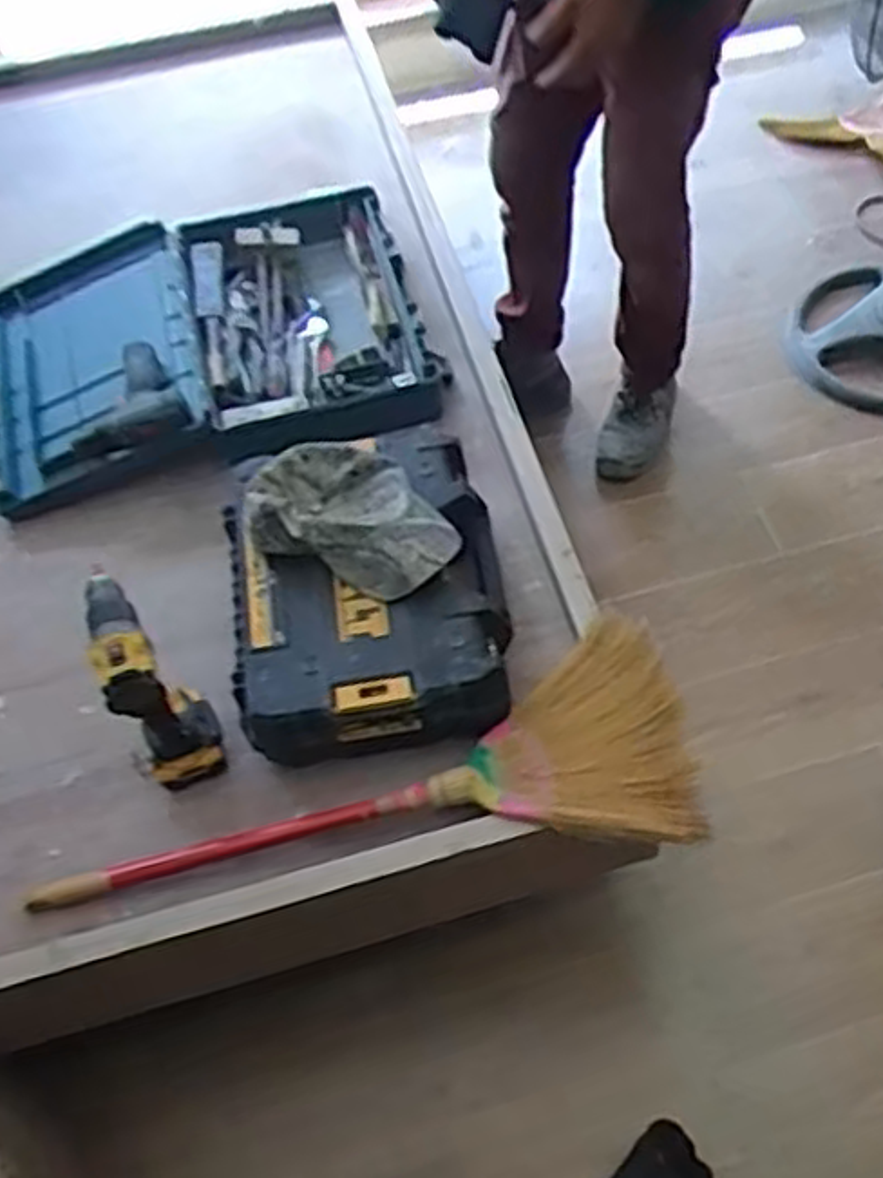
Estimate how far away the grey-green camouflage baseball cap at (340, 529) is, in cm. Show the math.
Endpoints: (255, 471), (459, 555)
Physical size ≈ 27.2 cm
Apparent size = sqrt((459 - 255)^2 + (555 - 471)^2) = 221 px
Focal length ≈ 1060 px
Depth = focal length * physical size / apparent size = 1060 * 27.2 / 221 = 130.5 cm
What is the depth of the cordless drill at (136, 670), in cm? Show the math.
Endpoints: (86, 581), (217, 776)
Physical size ≈ 26.4 cm
Apparent size = sqrt((217 - 86)^2 + (776 - 581)^2) = 235 px
Depth = focal length * physical size / apparent size = 1060 * 26.4 / 235 = 119.1 cm
